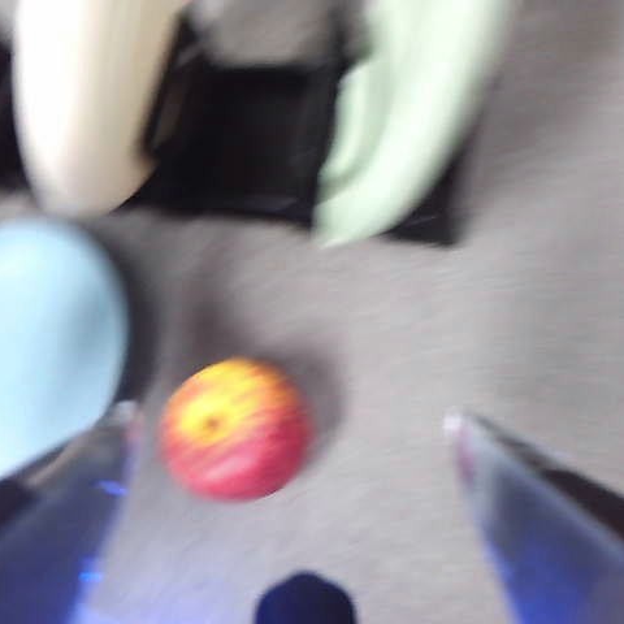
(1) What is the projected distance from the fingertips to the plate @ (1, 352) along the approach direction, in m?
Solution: 0.260m
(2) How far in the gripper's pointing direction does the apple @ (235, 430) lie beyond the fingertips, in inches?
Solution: 4.8in
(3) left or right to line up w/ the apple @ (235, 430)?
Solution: left
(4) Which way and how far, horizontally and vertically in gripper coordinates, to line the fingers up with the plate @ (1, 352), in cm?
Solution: left by 20.6cm and down by 10.5cm
